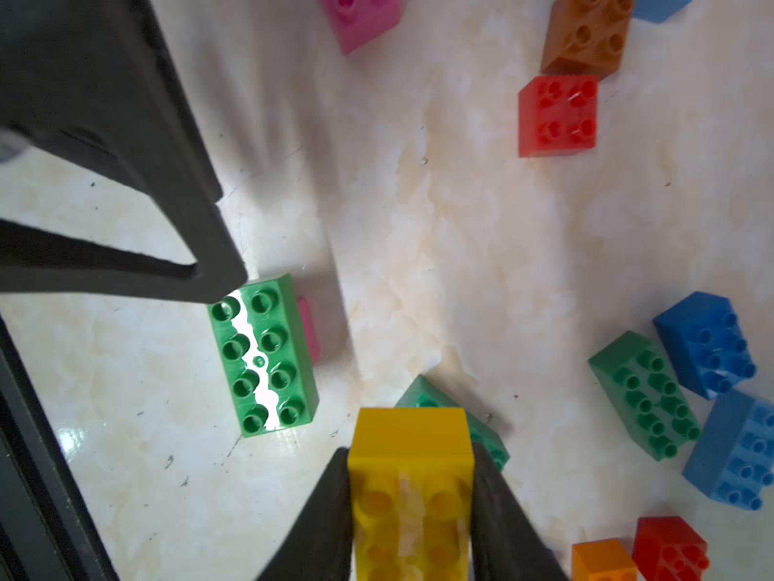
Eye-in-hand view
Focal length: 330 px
- False or true: from the camera, it is false that the yellow brick at <411, 458> is right of the green lego brick at <631, 370>?
(A) false
(B) true
- B
- If a lamp at the camera lit two equally pale objects, which would get more light, the green lego brick at <631, 370> or the yellow brick at <411, 458>?
(A) the green lego brick
(B) the yellow brick
- B
- Assuming the yellow brick at <411, 458> and the green lego brick at <631, 370> were identical in real size, which would cover more pixels, the green lego brick at <631, 370> or the yellow brick at <411, 458>?
(A) the yellow brick
(B) the green lego brick
- A
- Which would a vertical shutter slit moving right-to-left across the frame expose last, the yellow brick at <411, 458> or the green lego brick at <631, 370>?
(A) the yellow brick
(B) the green lego brick
- A
